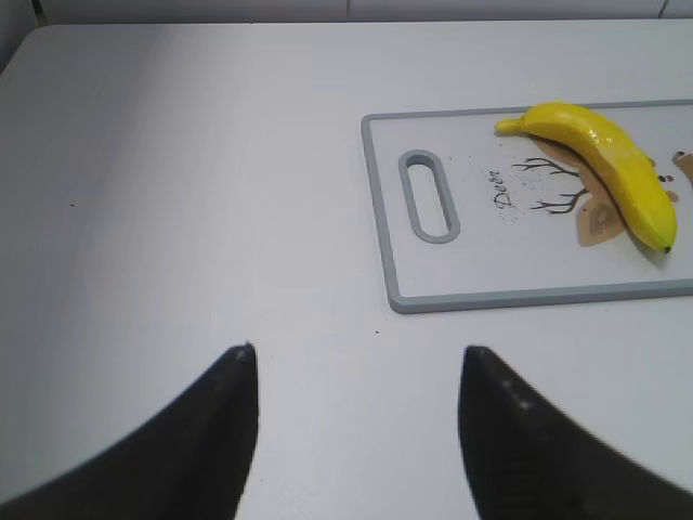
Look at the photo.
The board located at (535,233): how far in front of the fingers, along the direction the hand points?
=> 312 mm
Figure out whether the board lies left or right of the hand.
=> right
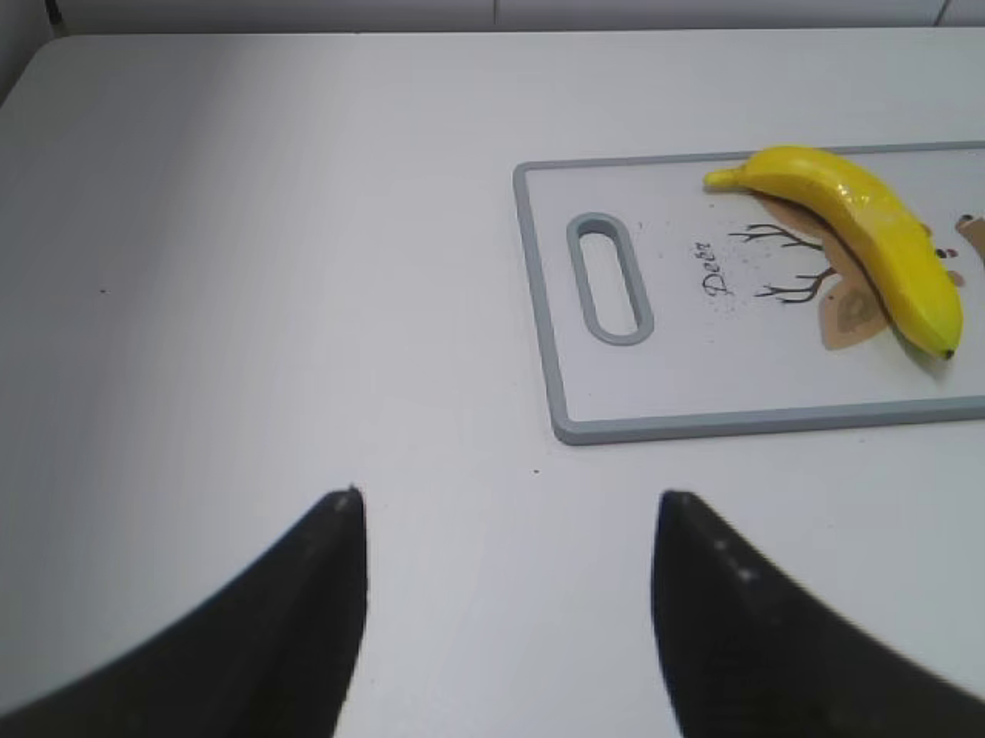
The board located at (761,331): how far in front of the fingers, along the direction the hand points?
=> 312 mm
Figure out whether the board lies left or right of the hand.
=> right
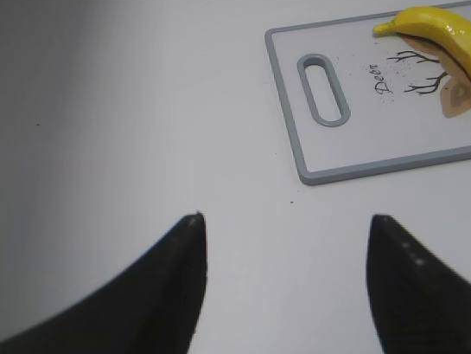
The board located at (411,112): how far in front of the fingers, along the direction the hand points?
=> 318 mm
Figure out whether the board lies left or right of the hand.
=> right
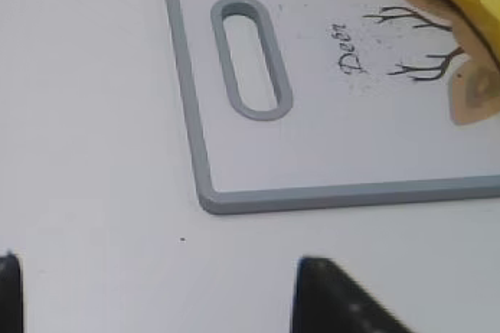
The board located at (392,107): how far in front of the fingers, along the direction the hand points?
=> 311 mm
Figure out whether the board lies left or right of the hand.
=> right
